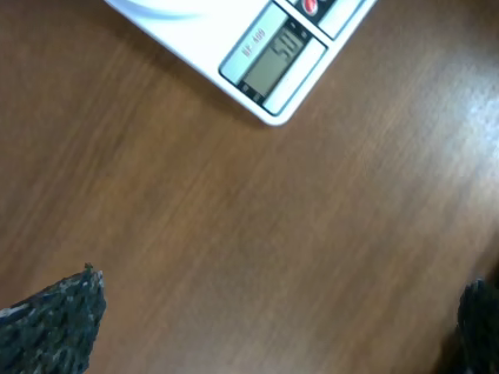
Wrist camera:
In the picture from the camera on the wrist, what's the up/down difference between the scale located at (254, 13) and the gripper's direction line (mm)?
I'd say 48mm up.
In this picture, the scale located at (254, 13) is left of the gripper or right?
Hmm, left.
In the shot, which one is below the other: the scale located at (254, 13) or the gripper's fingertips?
The gripper's fingertips appear below the scale located at (254, 13) in the shot.
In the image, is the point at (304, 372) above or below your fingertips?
The point at (304, 372) appears below the fingertips in the image.
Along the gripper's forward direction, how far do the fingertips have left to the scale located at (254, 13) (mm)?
Roughly 225mm ahead of the tips.
